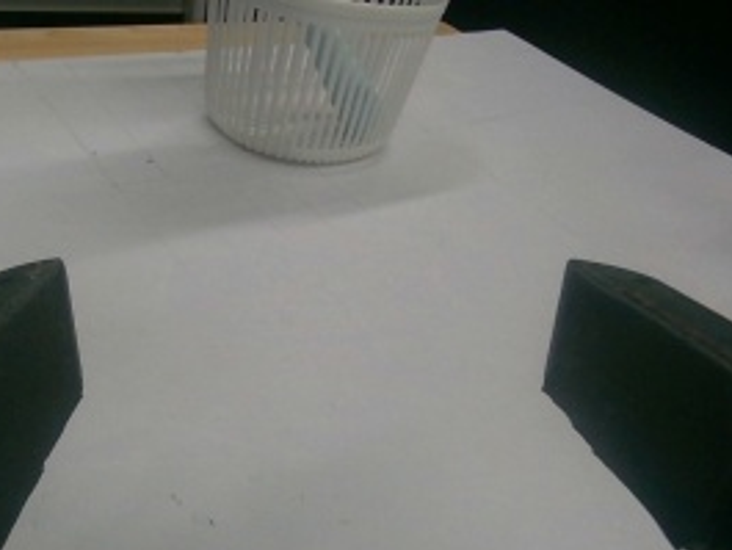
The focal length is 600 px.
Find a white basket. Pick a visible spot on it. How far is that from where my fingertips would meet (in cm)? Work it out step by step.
Where the fingertips would meet: at (311, 306), depth ≈ 10.8 cm
White basket: at (316, 62), depth ≈ 31.4 cm
Forward = object depth − fingertip depth = 31.4 − 10.8 = 20.6 cm
Right of the fingertips ≈ 1.2 cm
Down from the fingertips ≈ -13.7 cm
Straight-line distance = √(forward² + right² + down²) = √(20.6² + 1.2² + (-13.7)²) = 24.8 cm
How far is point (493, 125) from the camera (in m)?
0.472
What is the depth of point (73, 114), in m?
0.352
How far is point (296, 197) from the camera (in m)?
0.337
